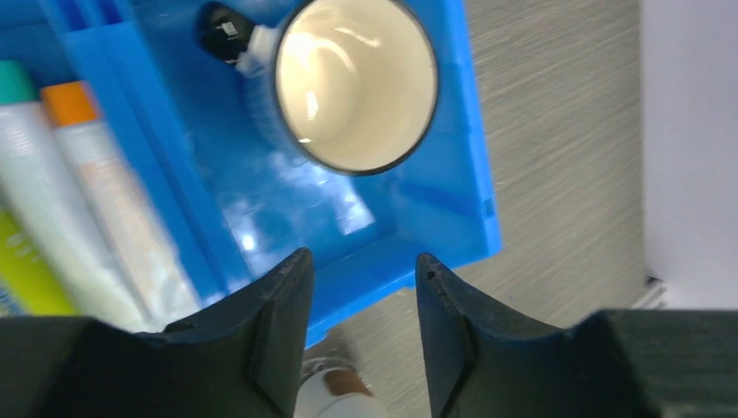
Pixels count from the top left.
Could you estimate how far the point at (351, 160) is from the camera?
Maybe 18.6 cm.
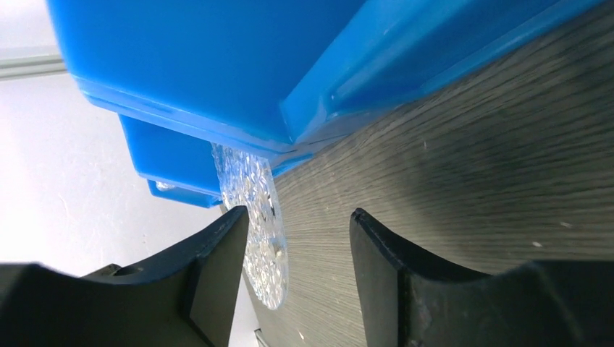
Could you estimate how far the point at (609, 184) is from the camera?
Maybe 7.9 cm.
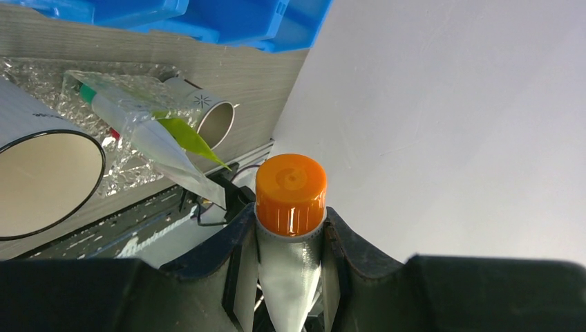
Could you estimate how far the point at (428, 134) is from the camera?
Maybe 76.5 cm.
